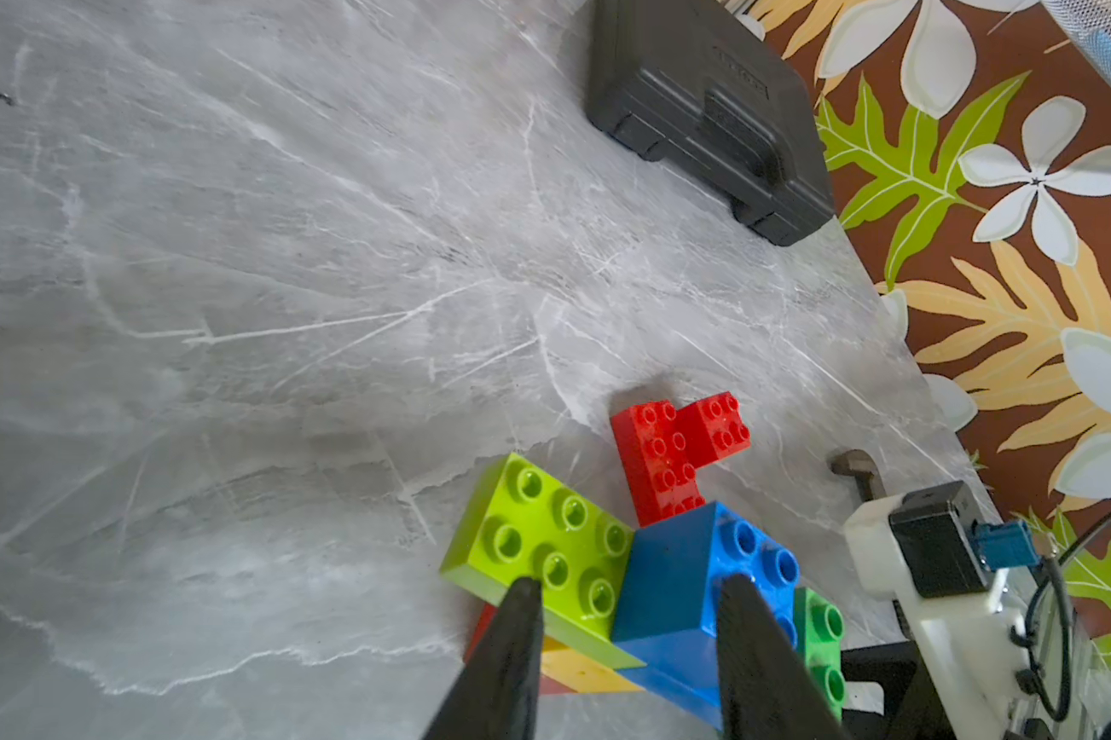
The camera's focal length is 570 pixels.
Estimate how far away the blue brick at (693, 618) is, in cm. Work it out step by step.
Real size ≈ 4.6 cm
Opposite edges: (656, 673), (756, 528)
Size in pixels = √((756 - 656)² + (673 - 528)²) = 176 px
Distance = focal length × real size / size in pixels = 570 × 4.6 / 176 = 14.9 cm
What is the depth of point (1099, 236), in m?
0.55
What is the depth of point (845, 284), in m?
0.60
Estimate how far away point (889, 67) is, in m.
0.66
